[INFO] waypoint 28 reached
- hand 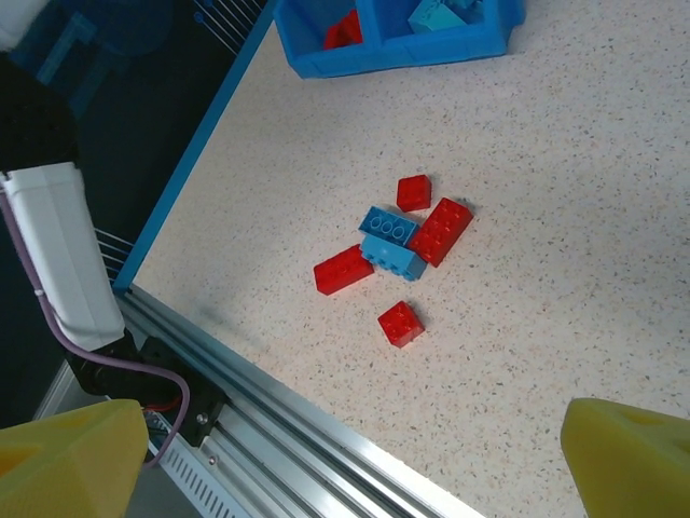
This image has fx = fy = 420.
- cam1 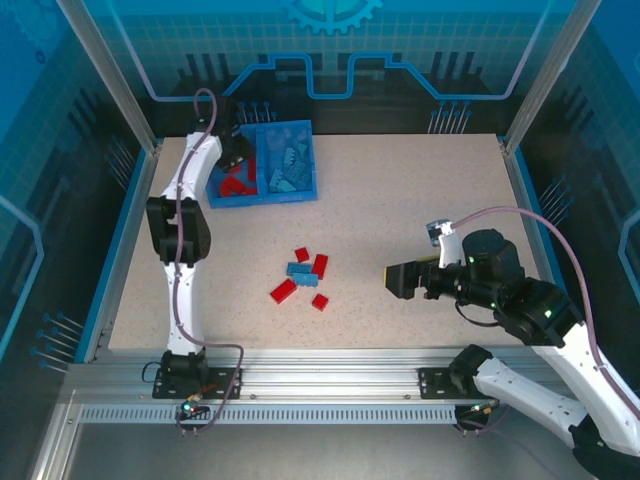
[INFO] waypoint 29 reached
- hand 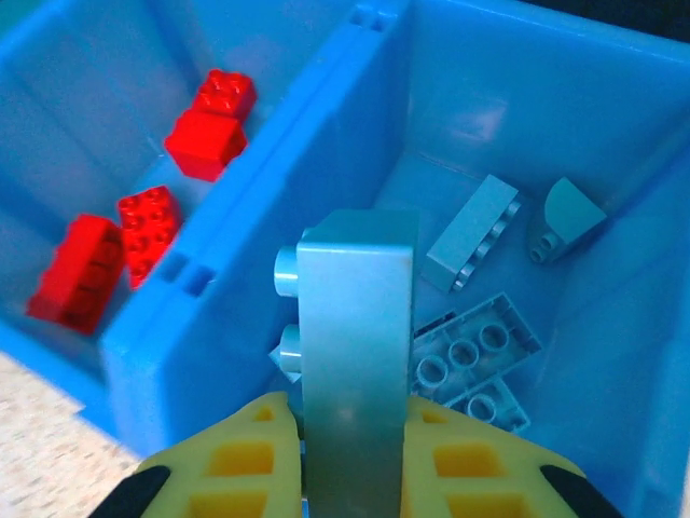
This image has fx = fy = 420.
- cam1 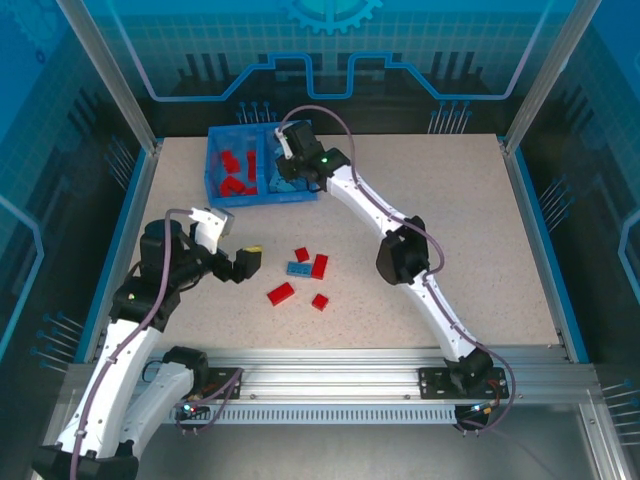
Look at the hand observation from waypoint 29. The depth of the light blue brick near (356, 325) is 7 centimeters.
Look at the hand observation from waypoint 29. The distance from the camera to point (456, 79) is 22 centimeters.
